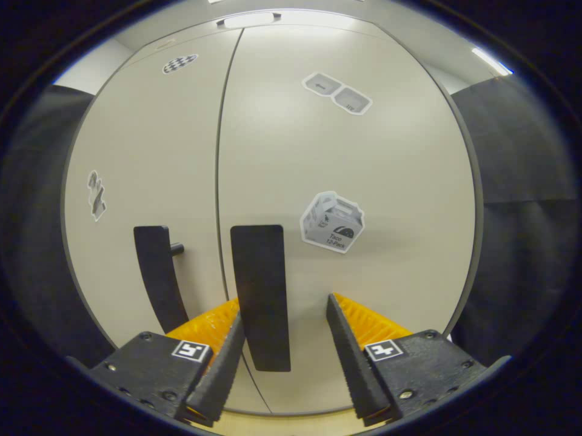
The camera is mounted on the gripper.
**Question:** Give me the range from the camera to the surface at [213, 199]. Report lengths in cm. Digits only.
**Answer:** 14.0

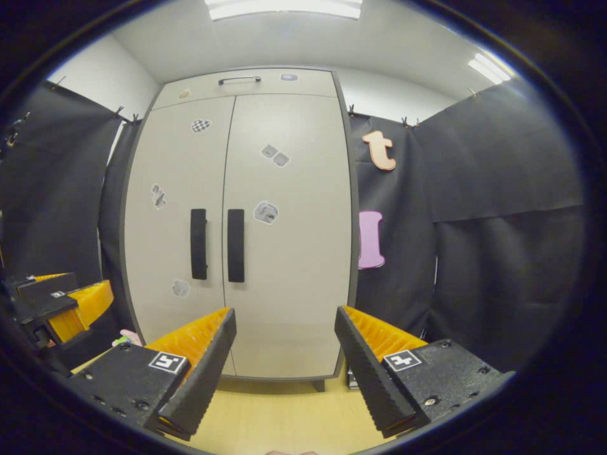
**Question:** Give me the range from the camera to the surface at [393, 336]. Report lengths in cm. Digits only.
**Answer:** 9.5

